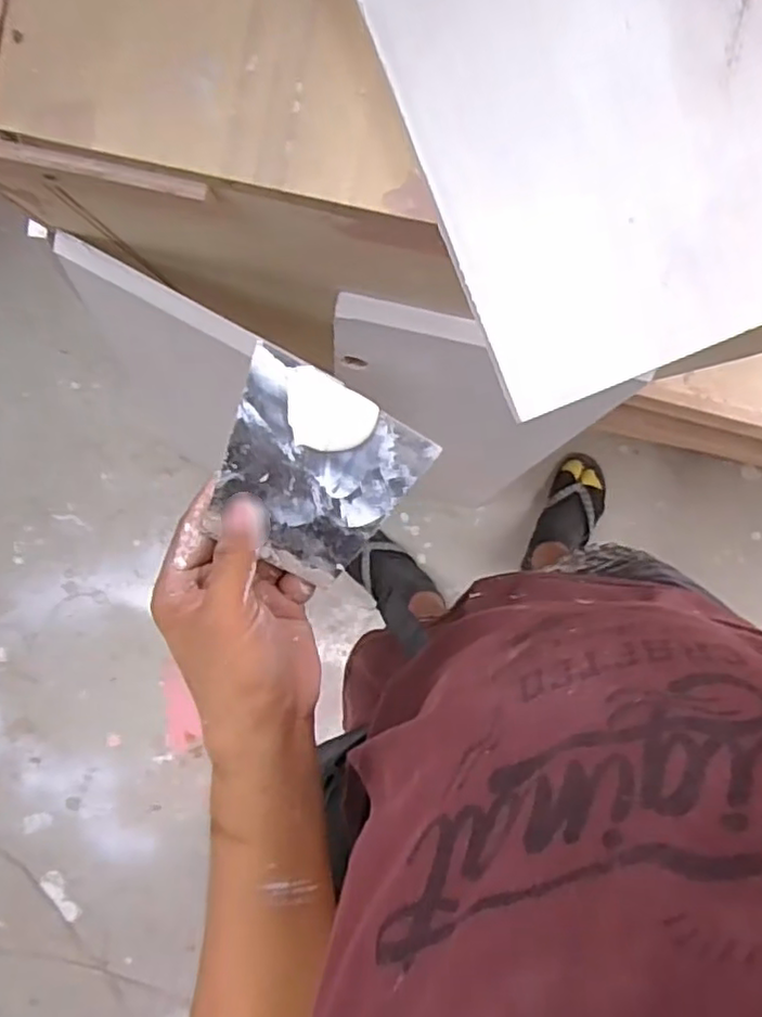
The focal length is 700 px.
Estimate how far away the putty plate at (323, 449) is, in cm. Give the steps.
Endpoints: (254, 347), (434, 463)
Actual span ≈ 11.2 cm
Apparent span = √((434 - 254)² + (463 - 347)²) = 214 px
Depth = focal length × actual span / apparent span = 700 × 11.2 / 214 = 36.6 cm
